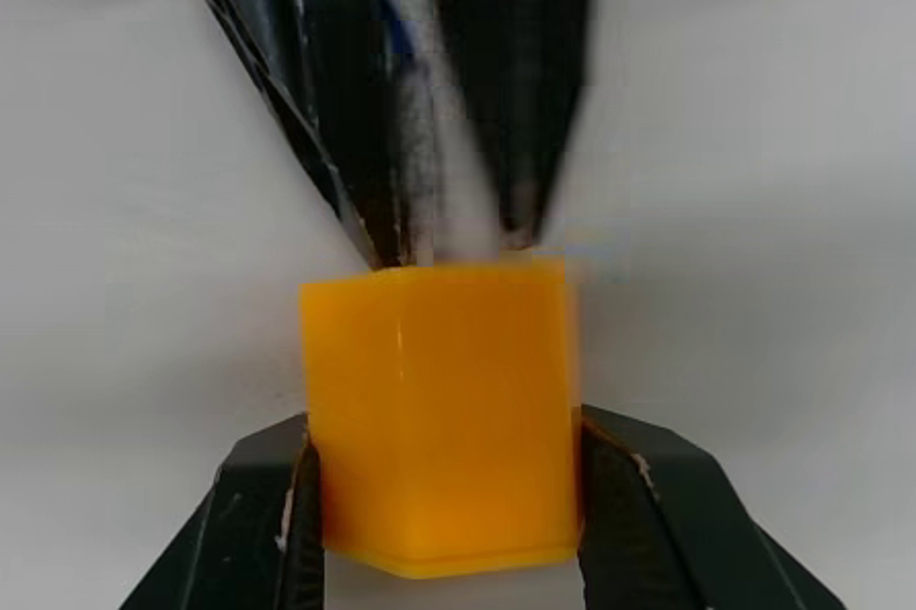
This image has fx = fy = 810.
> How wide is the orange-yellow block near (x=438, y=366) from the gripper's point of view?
2.8 cm
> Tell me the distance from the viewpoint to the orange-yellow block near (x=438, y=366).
It's about 8.0 cm away.
